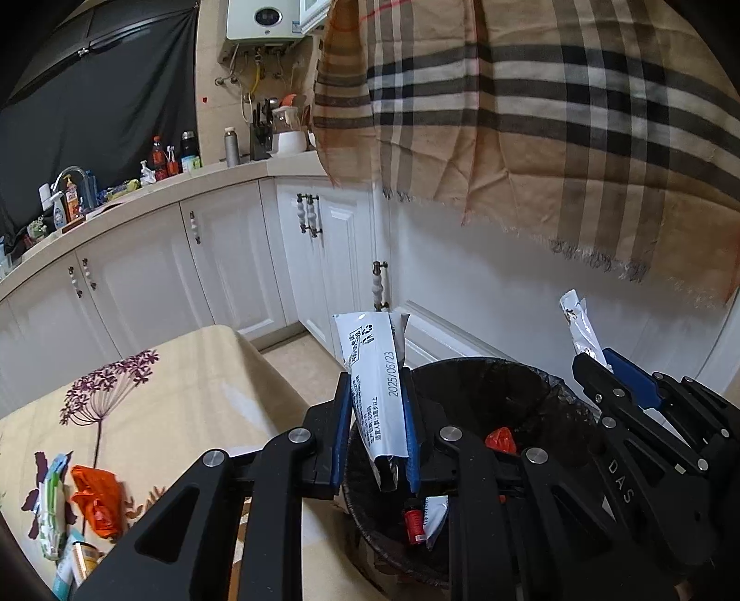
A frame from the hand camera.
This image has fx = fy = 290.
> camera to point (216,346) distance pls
26.4 cm
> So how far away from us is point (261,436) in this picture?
17.7 cm
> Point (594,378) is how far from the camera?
11.8 cm
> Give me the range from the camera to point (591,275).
25.0 cm
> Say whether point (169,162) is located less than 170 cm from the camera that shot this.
yes
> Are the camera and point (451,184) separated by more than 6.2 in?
yes
